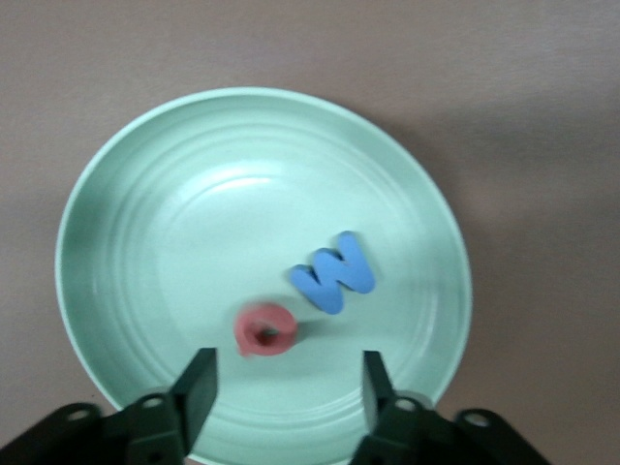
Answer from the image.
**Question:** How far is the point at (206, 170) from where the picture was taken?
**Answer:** 188 millimeters.

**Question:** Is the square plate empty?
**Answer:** No, and the plate is round.

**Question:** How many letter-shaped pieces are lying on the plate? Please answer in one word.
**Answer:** Two

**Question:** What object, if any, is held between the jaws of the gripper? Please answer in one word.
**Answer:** Nothing

